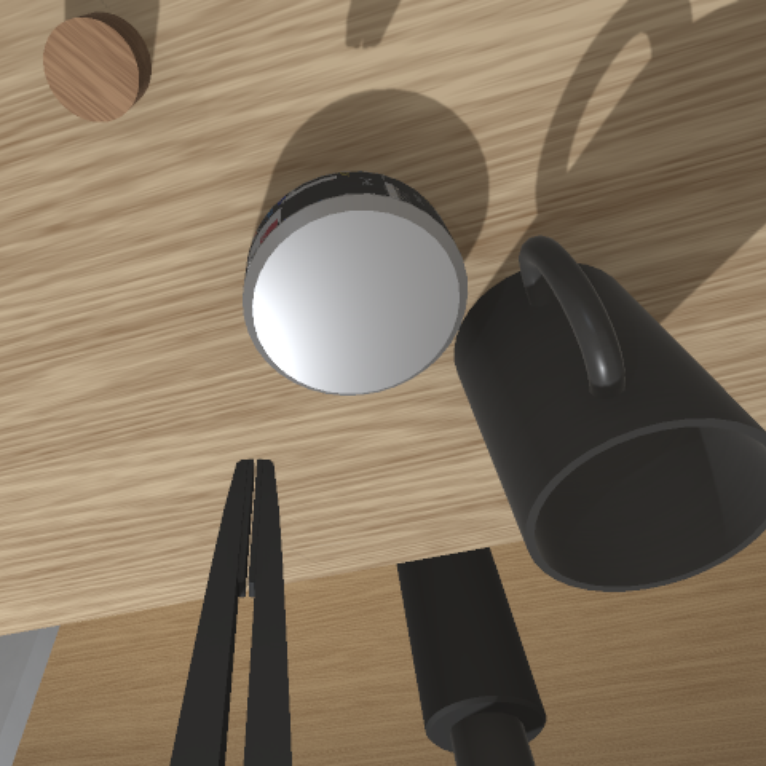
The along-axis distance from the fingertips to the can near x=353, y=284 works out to 7.2 cm.
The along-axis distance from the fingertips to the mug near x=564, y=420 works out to 1.9 cm.
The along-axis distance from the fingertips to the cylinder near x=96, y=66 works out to 8.5 cm.
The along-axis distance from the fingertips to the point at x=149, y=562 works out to 10.9 cm.
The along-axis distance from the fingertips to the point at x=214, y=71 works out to 10.6 cm.
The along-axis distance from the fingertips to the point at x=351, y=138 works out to 10.6 cm.
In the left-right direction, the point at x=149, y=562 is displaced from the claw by 7.7 cm left.
